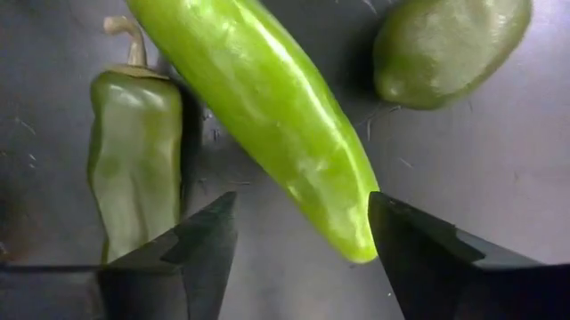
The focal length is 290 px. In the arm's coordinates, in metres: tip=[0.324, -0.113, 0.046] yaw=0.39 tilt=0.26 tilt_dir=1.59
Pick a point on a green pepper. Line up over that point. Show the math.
Green pepper: pixel (134, 160)
Where the gripper would land: (302, 193)
Error right in the image ≈ -0.072 m
Error up in the image ≈ 0.015 m
Image right, in the arm's axes = (cos(yaw), sin(yaw)) = (cos(0.39), sin(0.39)) = (0.925, 0.380)
Image up, in the arm's axes = (-sin(yaw), cos(yaw)) = (-0.380, 0.925)
Move = error right · image right + error up · image up = -0.072 · (0.925, 0.380) + 0.015 · (-0.380, 0.925) = (-0.072, -0.013) m
New position = tip + move = (0.324, -0.113) + (-0.072, -0.013) = (0.252, -0.126) m
Length of the move = √((-0.072)² + (-0.013)²) = 0.073 m
Lined up to begin with (within 0.02 m)? 0.073 ≥ 0.02, so no
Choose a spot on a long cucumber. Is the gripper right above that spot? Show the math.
Long cucumber: pixel (266, 116)
Where the gripper would land: (302, 193)
Error right in the image ≈ -0.016 m
Error up in the image ≈ 0.034 m
Image right, in the arm's axes = (cos(yaw), sin(yaw)) = (cos(0.39), sin(0.39)) = (0.925, 0.380)
Image up, in the arm's axes = (-sin(yaw), cos(yaw)) = (-0.380, 0.925)
Move = error right · image right + error up · image up = -0.016 · (0.925, 0.380) + 0.034 · (-0.380, 0.925) = (-0.028, 0.025) m
New position = tip + move = (0.324, -0.113) + (-0.028, 0.025) = (0.296, -0.088) m
Length of the move = √((-0.028)² + 0.025²) = 0.038 m
Lined up (within 0.02 m)? 0.038 ≥ 0.02, so no
